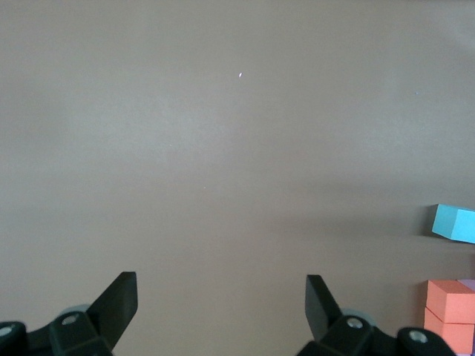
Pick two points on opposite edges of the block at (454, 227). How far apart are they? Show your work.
Real span ≈ 6.3 cm
Edge pixels: (452, 240), (458, 207)
Span in the image = √((458 - 452)² + (240 - 207)²) = 34 px
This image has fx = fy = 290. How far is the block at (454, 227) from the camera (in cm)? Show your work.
Distance = focal length × real span / span in the image = 290 × 6.3 / 34 = 53.7 cm
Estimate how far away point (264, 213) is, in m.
0.621
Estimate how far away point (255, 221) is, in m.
0.623
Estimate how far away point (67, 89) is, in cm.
61.6
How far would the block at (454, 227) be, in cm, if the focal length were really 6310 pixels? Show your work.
Distance = focal length × real span / span in the image = 6310 × 6.3 / 34 = 1169.2 cm
